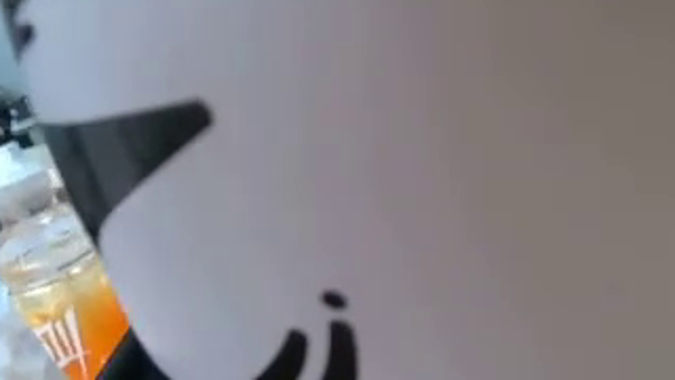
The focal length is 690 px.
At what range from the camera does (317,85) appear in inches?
1.76

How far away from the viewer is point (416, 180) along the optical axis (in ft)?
0.15

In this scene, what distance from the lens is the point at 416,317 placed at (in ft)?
0.17

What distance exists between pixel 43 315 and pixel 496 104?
1.369 ft

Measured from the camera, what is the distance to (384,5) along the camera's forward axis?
4.2cm

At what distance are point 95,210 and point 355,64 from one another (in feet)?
0.09

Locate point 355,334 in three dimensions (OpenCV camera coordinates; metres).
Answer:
(0.001, 0.011, 0.053)

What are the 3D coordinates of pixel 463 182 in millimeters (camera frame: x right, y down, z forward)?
(8, 0, 46)

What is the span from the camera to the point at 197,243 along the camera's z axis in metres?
0.05

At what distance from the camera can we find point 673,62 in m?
0.04

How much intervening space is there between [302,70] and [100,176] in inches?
0.83

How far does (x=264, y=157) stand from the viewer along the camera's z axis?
0.05m

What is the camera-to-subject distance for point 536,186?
0.148ft

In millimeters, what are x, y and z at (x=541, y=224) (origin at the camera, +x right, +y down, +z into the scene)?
(14, 2, 46)

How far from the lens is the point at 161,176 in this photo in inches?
2.06

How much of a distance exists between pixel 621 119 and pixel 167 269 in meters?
0.04
